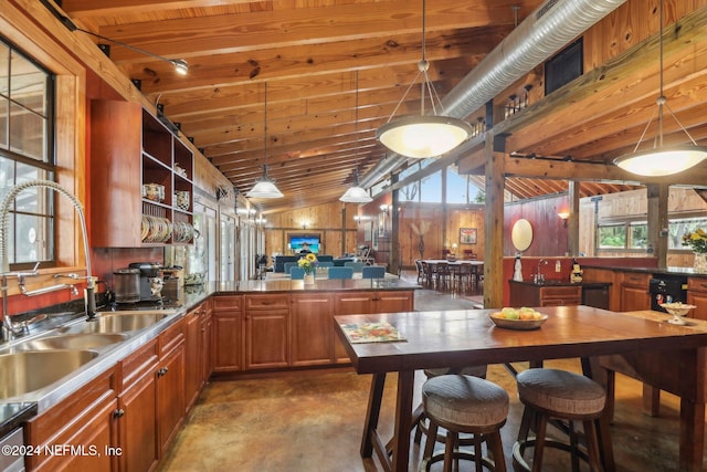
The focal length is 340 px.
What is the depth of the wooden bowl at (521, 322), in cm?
195.7
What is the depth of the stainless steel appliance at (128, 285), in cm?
237.5
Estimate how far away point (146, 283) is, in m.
2.56
